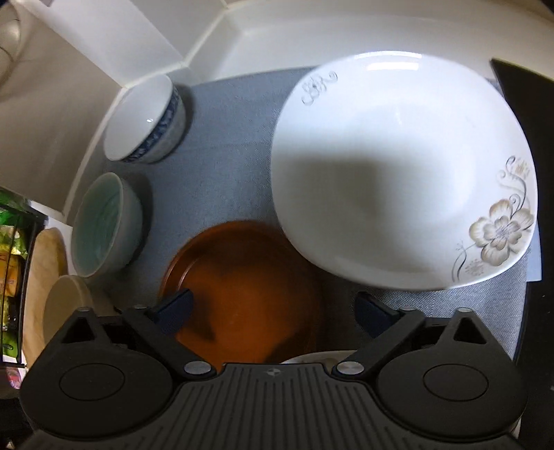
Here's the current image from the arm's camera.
> Locate a white flowered plate and estimate the distance from the camera (centimetres).
[398, 172], 16.5 cm
> does pixel [242, 79] exceed 10 cm in distance from the camera
Write 1 for yes and 0 for no.
1
> How much distance lies between pixel [76, 258] and pixel [471, 166], point to point? Tell me briefly.
Looks like 41.7 cm.
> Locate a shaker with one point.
I can't see the shaker here.
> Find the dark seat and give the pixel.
I'd need a view that shows the dark seat, and this one doesn't.
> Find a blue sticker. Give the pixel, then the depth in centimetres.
I don't see a blue sticker.
